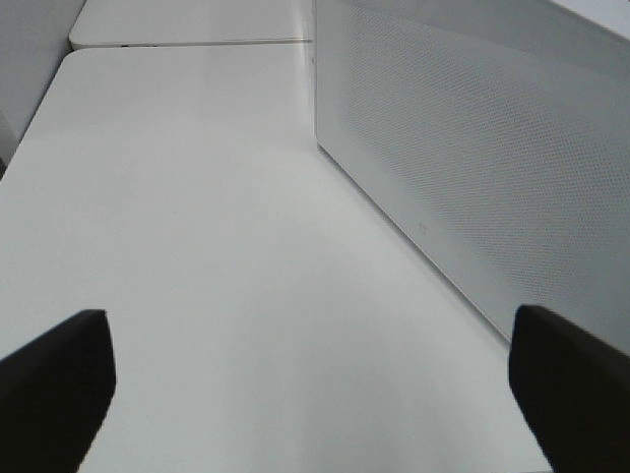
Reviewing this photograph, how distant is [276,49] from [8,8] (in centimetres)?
30.5

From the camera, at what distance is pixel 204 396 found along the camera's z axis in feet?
1.22

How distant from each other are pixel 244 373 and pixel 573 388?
309mm

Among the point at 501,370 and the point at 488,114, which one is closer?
the point at 488,114

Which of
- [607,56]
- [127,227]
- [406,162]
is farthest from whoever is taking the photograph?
[127,227]

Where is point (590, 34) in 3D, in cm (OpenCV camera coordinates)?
(12.8, -9.4, 23.2)

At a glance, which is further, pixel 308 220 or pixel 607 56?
pixel 308 220

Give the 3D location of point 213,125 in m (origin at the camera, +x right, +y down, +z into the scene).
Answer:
(-0.114, -0.125, 0.562)

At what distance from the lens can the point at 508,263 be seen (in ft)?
1.16

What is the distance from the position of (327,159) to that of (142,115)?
8.88 inches

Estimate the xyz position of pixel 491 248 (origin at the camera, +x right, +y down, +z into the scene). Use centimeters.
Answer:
(12.6, 0.9, 36.1)

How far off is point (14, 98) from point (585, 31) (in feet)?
1.80

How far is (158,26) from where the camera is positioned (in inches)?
27.40

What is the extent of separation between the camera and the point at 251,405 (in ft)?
1.20

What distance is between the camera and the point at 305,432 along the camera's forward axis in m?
0.35

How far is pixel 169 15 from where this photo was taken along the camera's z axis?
28.19 inches

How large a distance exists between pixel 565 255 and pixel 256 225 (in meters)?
0.27

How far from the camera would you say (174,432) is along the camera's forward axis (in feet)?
1.17

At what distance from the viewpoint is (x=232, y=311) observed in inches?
16.29

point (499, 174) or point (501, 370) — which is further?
point (501, 370)

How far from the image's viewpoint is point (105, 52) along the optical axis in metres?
0.66

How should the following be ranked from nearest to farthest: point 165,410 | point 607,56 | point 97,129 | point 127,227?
point 607,56 < point 165,410 < point 127,227 < point 97,129

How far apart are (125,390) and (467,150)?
0.977 ft
